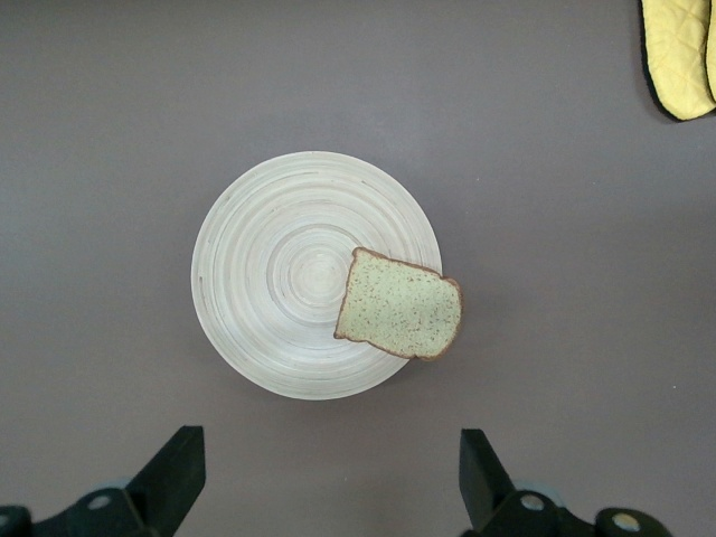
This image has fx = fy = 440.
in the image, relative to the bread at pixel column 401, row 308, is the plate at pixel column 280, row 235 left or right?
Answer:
left
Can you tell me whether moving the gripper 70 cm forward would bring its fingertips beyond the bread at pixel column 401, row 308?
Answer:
yes
